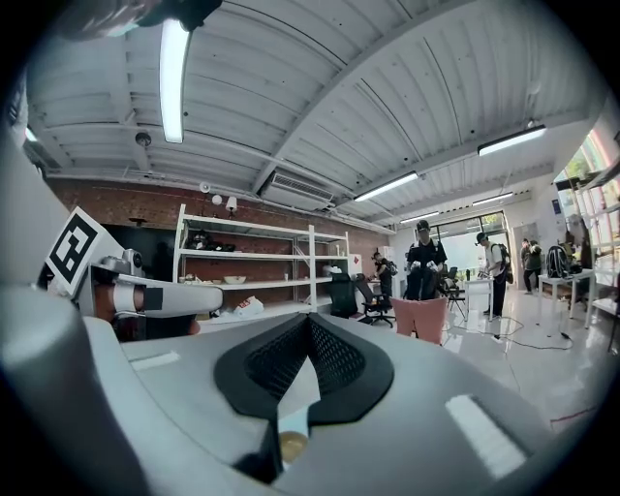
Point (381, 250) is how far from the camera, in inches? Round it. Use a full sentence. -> Relative to the camera, point (381, 250) sits at a depth of 195 in.
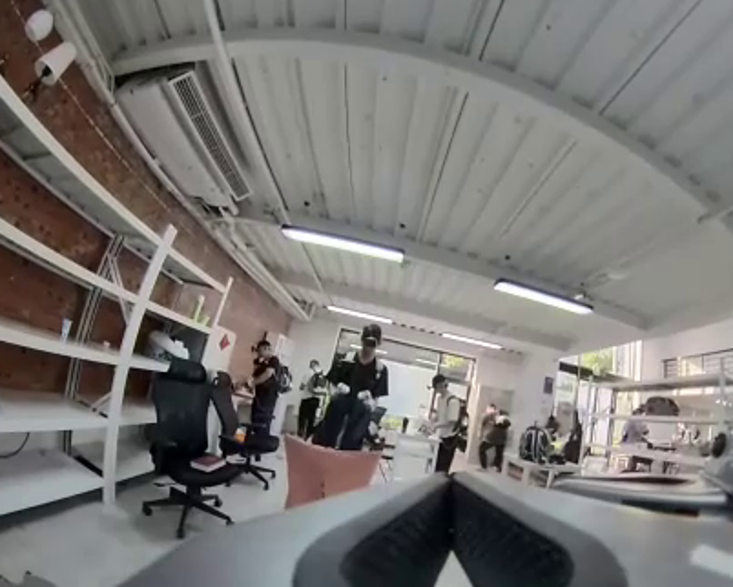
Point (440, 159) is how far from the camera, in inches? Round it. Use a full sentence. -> Relative to the camera, point (440, 159) sits at a depth of 75 in.
